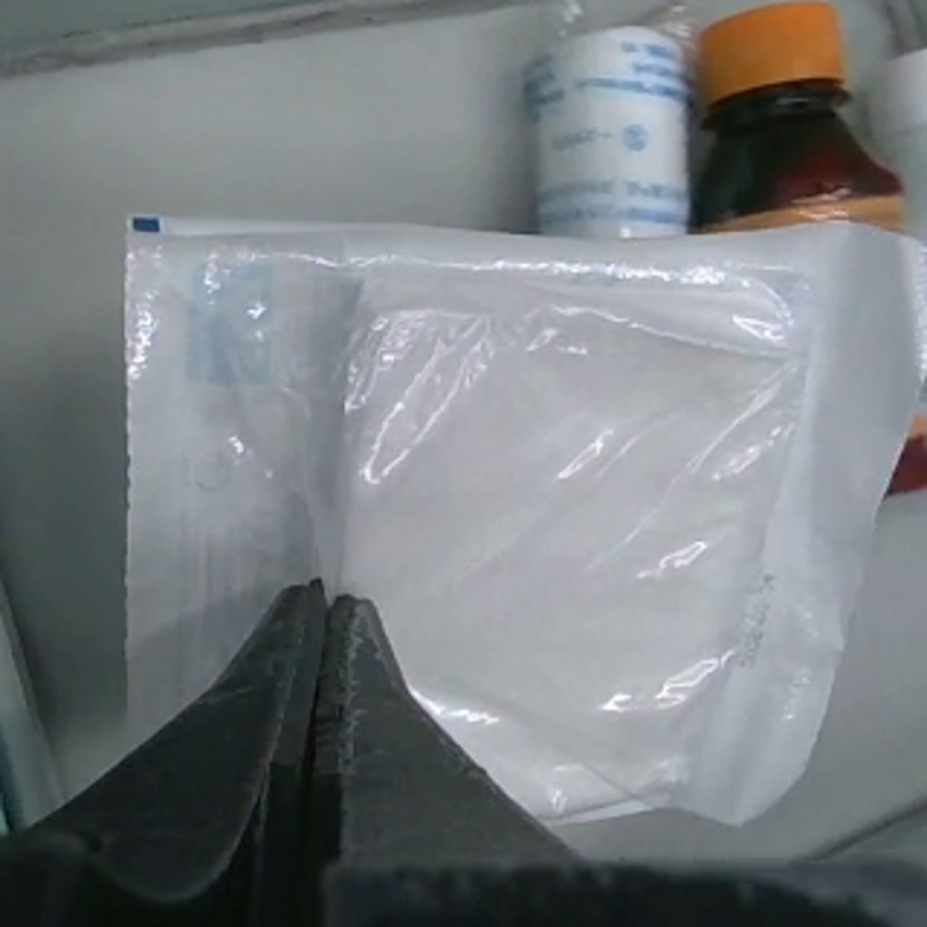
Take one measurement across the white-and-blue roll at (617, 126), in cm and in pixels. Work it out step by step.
Physical size ≈ 3.1 cm
Edge pixels: (531, 126), (690, 126)
Size in pixels = 690 - 531 = 159 px
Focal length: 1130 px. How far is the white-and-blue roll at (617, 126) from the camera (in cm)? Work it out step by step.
Depth = focal length * physical size / size in pixels = 1130 * 3.1 / 159 = 22.0 cm
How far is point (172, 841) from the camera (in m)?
0.073
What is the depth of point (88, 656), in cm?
20.4
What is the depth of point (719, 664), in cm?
16.0
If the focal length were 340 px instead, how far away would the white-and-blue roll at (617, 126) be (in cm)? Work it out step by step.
Depth = focal length * physical size / size in pixels = 340 * 3.1 / 159 = 6.6 cm
